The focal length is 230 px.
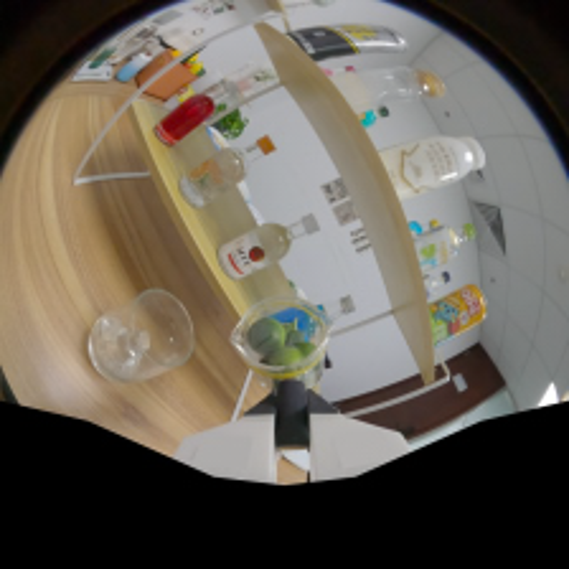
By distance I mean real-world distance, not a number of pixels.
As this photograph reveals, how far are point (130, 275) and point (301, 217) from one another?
1800 millimetres

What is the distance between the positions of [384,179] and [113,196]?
38.0cm

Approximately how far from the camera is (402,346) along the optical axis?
7.700 ft

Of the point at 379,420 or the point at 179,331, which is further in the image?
the point at 379,420

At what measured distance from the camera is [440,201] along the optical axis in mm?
1648

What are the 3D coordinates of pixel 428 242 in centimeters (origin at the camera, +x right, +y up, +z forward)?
(13.8, 4.2, 17.9)

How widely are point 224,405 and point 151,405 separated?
0.15 metres

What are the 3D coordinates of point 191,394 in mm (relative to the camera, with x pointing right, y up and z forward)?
(-140, -165, 285)

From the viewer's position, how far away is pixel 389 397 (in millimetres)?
2392

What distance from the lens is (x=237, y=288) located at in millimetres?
224

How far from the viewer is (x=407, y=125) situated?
4.588 feet

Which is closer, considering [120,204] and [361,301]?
[120,204]

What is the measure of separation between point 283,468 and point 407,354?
2572 millimetres

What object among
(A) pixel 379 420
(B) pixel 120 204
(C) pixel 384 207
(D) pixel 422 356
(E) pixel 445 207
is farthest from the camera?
(A) pixel 379 420

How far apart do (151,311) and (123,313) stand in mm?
49

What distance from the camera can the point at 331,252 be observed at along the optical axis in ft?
6.60

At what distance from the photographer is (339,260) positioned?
2.03m

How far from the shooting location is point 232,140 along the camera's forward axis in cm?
168.9

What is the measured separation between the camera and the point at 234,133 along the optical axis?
113.4 cm

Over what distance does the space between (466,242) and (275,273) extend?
8.059 feet

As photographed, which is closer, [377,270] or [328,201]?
[328,201]

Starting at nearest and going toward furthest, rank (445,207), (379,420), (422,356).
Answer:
1. (422,356)
2. (445,207)
3. (379,420)

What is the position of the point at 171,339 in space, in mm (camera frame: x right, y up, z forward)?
(-103, -49, 181)
